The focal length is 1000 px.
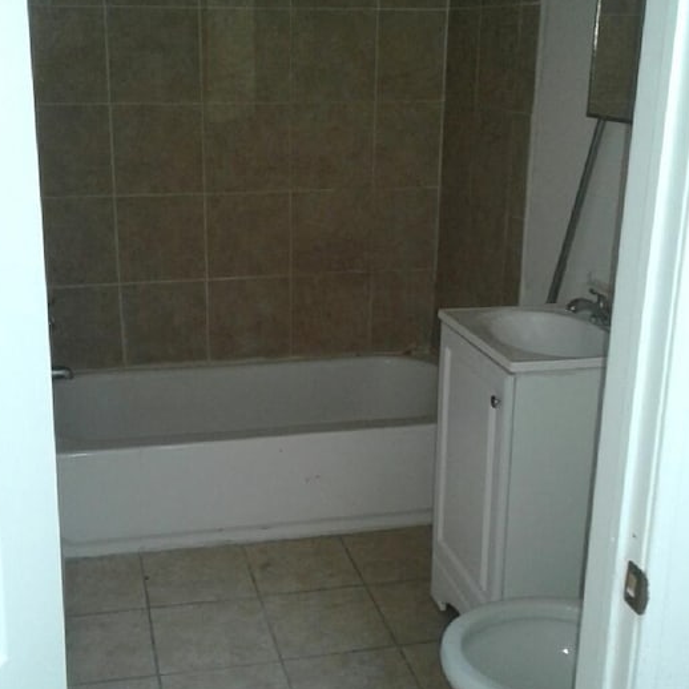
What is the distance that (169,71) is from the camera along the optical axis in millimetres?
3562

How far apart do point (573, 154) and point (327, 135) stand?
118 centimetres

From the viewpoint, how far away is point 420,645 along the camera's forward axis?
2678 millimetres

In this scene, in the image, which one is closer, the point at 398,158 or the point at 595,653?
the point at 595,653

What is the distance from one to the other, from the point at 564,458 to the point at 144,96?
6.73ft

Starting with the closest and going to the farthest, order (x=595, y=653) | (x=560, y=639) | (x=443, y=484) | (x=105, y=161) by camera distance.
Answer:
(x=595, y=653)
(x=560, y=639)
(x=443, y=484)
(x=105, y=161)

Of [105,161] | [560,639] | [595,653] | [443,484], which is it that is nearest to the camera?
[595,653]

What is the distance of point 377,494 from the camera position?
329 centimetres

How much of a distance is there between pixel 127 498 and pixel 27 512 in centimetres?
213

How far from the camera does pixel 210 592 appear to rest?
9.59ft

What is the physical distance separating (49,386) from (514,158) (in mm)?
2458

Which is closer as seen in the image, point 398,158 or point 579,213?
point 579,213

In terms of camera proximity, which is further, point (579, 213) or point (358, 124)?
point (358, 124)

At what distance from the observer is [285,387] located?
3.96 metres

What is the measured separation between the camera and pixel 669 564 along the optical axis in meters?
1.08

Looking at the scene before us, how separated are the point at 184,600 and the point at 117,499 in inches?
16.1

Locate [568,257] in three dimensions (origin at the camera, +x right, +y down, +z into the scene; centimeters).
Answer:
(65, -25, 292)

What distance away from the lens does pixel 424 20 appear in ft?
12.2

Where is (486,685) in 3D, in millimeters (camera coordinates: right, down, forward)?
(260, 626, 1848)

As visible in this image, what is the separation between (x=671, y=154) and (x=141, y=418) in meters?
3.07

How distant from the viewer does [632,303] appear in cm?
108

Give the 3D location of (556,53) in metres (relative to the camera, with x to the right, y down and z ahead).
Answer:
(0.62, -0.84, 2.93)

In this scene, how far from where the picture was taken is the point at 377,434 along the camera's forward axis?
323 centimetres
